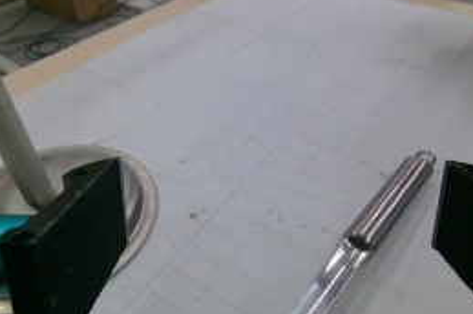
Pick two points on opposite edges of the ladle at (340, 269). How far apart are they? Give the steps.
Physical size ≈ 1.8 cm
Edges: (327, 260), (352, 278)
Apparent size = √((352 − 327)² + (278 − 260)²) = 31 px
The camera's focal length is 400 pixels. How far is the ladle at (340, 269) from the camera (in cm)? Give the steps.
Distance = focal length × physical size ÷ apparent size = 400 × 1.8 ÷ 31 = 23.2 cm
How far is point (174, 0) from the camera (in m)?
0.604
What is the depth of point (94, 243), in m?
0.083
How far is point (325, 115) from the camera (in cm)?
36.4
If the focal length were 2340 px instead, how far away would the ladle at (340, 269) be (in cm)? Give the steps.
Distance = focal length × physical size ÷ apparent size = 2340 × 1.8 ÷ 31 = 135.9 cm
